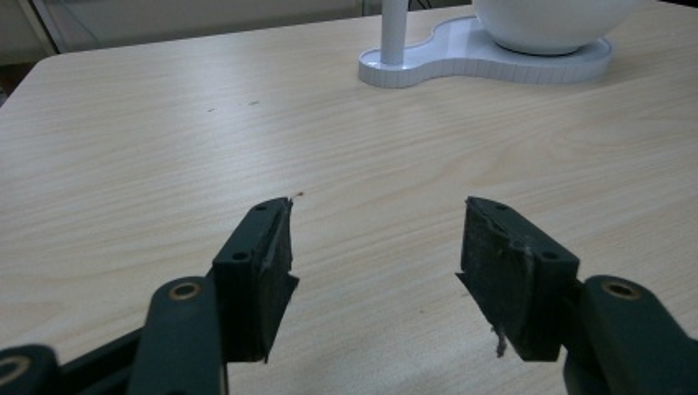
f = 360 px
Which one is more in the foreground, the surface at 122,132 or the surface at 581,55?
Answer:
The surface at 122,132 is nearer the lens.
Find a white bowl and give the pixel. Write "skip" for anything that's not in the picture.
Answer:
547,20
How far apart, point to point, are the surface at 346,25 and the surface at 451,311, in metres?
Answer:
Looks like 0.407 meters.
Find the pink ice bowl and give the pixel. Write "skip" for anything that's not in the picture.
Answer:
skip
